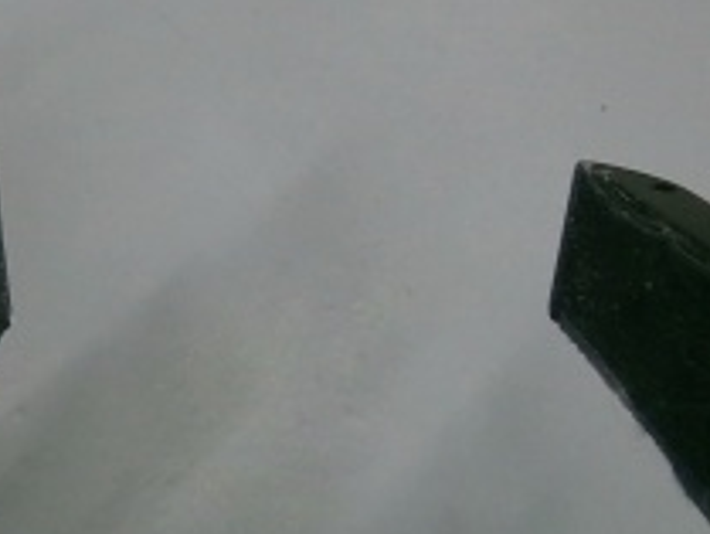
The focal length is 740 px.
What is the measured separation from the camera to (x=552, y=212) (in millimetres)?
177

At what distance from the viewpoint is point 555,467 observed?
0.154 m

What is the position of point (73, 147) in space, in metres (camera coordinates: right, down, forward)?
(-0.061, -0.026, 0.151)

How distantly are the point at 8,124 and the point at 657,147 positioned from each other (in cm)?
15.5

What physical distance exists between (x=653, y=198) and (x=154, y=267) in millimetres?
92

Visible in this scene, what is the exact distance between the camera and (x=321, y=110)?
0.563 feet

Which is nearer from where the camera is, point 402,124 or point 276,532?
point 276,532

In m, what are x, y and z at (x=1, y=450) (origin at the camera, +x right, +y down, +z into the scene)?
(-0.063, 0.033, 0.126)

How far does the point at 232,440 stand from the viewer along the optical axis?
0.137 meters

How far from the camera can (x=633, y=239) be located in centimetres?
9.5

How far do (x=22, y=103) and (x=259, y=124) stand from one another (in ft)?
0.175

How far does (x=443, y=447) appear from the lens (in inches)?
5.85

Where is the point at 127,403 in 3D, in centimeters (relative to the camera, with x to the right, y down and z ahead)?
(-4.3, 2.5, 13.4)

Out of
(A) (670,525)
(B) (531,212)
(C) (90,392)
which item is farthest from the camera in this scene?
(B) (531,212)

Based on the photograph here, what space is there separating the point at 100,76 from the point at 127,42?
1.2 centimetres

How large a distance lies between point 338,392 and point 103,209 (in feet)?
0.199

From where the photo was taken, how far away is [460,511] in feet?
0.474

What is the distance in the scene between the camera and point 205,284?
0.485ft

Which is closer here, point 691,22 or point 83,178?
point 83,178

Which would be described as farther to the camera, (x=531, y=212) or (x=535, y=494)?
(x=531, y=212)

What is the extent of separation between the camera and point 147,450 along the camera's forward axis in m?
0.132

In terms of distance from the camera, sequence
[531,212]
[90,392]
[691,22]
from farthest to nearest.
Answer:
1. [691,22]
2. [531,212]
3. [90,392]
